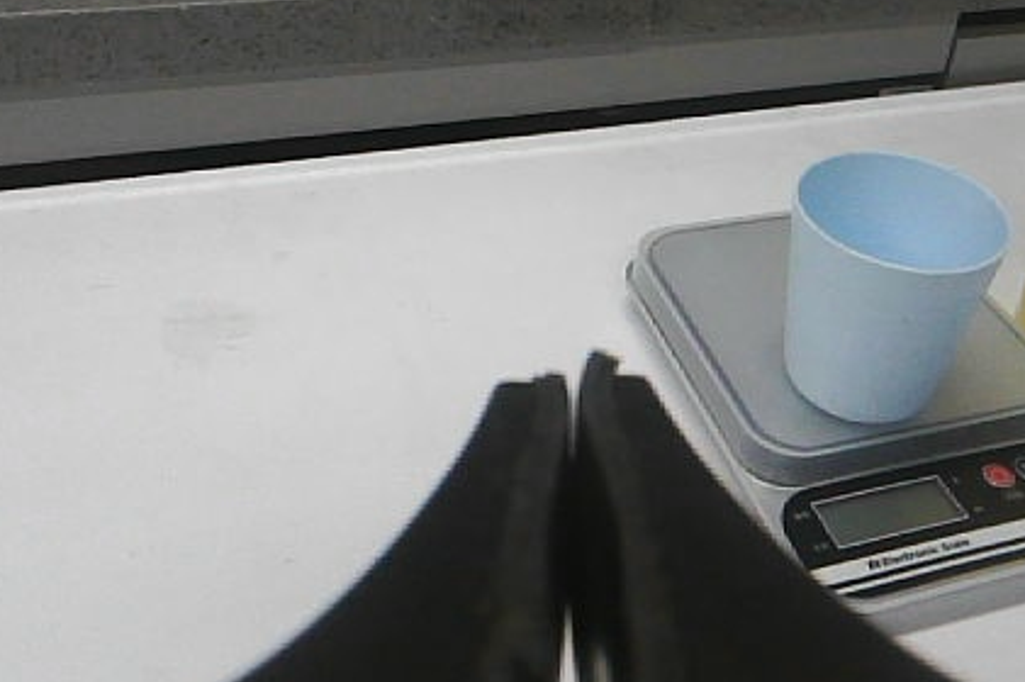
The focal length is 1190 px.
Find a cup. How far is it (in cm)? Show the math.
Position in the image: (899, 235)
Endpoints: (835, 415), (920, 159)
Apparent span = √((920 − 835)² + (415 − 159)²) = 270 px
Physical span ≈ 10.2 cm
Distance = focal length × physical span / apparent span = 1190 × 10.2 / 270 = 45.0 cm
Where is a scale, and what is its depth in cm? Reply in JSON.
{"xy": [982, 502], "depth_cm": 44.7}
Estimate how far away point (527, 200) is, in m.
0.63
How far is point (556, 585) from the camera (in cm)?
9.4
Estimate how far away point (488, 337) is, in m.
0.54
